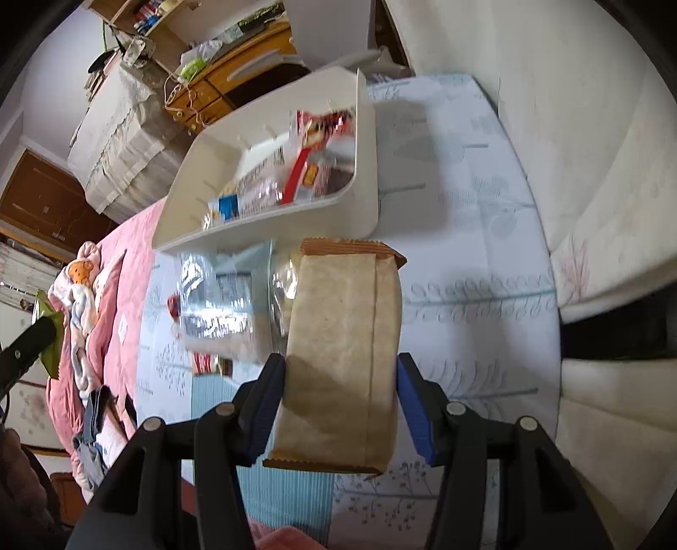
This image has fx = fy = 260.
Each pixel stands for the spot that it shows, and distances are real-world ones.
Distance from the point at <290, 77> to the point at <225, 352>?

approx. 1.704 metres

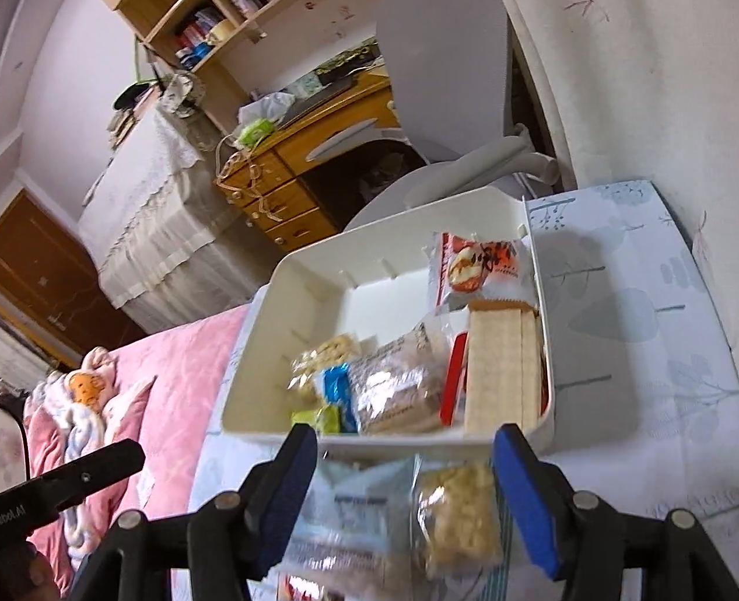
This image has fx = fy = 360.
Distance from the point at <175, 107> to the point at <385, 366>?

approx. 1.545 metres

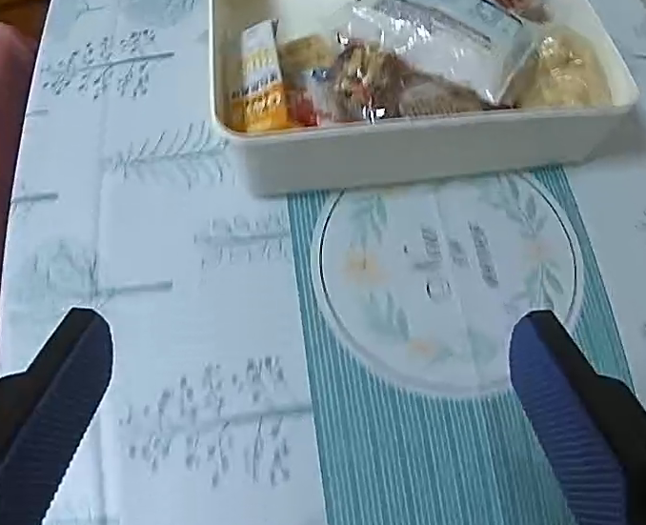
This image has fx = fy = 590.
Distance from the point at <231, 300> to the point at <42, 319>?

approx. 0.141 metres

